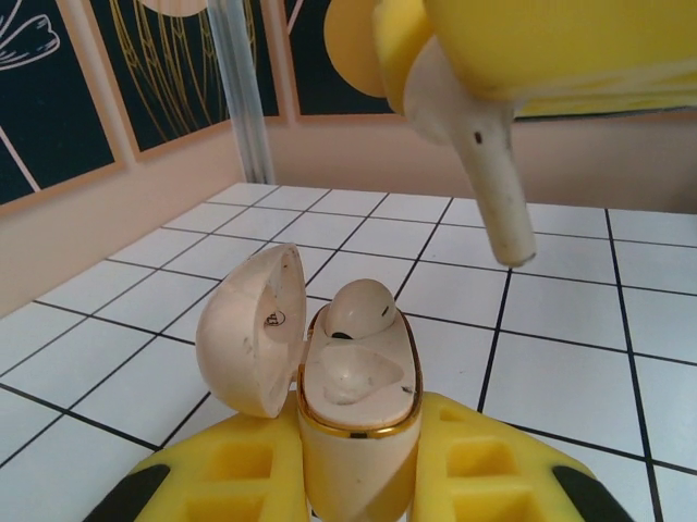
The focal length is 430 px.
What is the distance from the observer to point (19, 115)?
0.460 m

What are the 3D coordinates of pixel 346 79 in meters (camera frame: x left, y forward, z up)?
(-0.001, 0.688, 0.294)

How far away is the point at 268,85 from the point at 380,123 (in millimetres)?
215

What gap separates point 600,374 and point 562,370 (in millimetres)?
26

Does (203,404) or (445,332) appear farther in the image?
(445,332)

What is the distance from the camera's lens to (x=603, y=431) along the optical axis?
0.277m

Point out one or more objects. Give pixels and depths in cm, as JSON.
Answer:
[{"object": "charging case", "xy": [351, 419], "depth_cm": 6.7}]

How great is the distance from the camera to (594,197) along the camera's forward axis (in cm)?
61.6

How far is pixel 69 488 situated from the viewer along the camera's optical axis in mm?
279

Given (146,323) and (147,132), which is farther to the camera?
(147,132)

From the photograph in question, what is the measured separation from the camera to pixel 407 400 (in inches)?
2.77

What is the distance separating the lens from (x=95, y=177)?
54.6 cm

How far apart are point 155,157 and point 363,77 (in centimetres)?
33.8

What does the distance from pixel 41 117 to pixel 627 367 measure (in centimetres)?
62.7

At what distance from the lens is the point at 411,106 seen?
5.6 cm

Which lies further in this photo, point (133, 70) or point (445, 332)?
point (133, 70)

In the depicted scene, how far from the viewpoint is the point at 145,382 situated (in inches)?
14.15

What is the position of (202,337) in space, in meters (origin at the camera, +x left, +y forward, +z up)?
(0.023, 0.068, -0.012)
